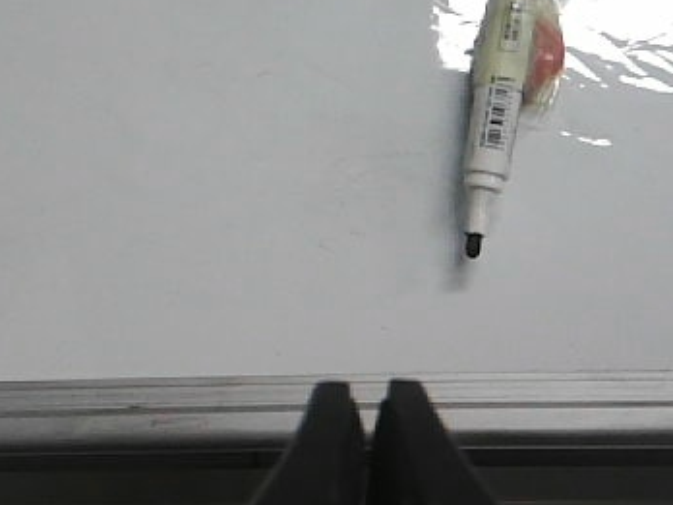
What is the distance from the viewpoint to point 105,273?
30.6 cm

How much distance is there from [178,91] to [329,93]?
0.168ft

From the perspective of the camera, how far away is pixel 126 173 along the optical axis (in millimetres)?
315

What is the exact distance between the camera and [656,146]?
12.28 inches

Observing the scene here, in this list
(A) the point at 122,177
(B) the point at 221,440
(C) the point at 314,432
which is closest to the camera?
(C) the point at 314,432

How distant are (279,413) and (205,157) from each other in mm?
87

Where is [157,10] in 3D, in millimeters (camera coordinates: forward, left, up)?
(330, 62, 84)

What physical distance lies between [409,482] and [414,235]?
0.219 m

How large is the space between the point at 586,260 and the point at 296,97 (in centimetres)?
11.0

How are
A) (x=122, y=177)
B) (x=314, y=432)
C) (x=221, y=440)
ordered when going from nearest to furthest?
(x=314, y=432)
(x=221, y=440)
(x=122, y=177)

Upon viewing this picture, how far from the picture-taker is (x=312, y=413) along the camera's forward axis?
0.105 meters

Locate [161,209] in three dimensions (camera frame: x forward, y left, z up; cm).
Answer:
(31.1, 5.7, 1.4)

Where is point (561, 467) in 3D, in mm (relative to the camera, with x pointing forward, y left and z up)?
(303, -70, -67)

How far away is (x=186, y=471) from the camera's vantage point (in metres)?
0.300

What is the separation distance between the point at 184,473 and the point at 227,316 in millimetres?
49

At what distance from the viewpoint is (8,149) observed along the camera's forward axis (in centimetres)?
31.8

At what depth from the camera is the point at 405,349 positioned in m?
0.298

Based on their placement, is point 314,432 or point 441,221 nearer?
point 314,432

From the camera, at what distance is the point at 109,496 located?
309 mm

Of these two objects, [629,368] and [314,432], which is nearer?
[314,432]

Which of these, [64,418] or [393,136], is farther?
[393,136]

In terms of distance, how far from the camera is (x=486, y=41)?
301 millimetres
